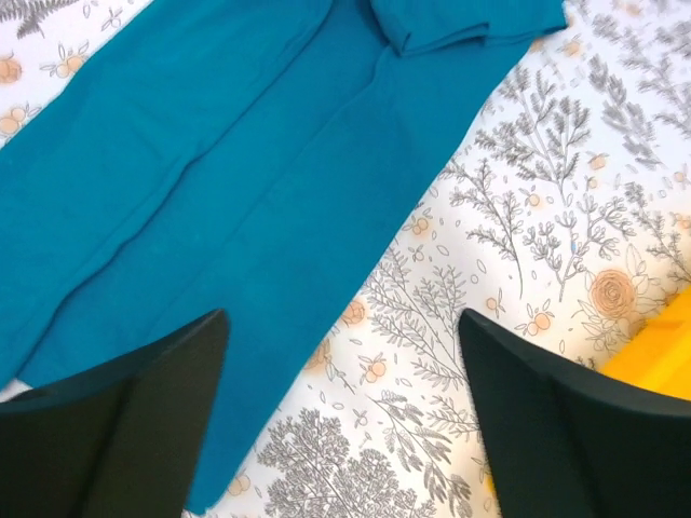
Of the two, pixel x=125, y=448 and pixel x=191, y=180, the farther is pixel x=191, y=180.
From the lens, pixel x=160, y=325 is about 27.5 cm away.
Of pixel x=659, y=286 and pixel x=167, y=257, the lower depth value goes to pixel x=167, y=257.
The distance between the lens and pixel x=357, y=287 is 29.6 cm.
